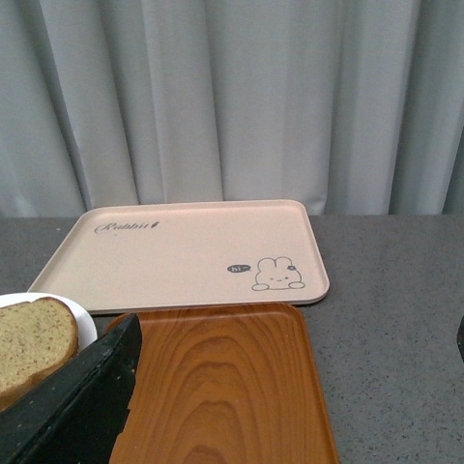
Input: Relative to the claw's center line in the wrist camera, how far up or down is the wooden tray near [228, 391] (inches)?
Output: Down by 9.4in.
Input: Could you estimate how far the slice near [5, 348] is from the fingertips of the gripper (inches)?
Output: About 12.9in.
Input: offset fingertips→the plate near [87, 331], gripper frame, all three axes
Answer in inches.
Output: Left by 7.3in, down by 8.2in and forward by 8.4in.
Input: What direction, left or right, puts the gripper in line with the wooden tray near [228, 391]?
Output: Left.
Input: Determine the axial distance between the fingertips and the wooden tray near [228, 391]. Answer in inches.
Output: About 6.5in.
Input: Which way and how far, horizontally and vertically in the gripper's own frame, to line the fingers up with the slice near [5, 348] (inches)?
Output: Left by 8.9in and down by 7.0in.
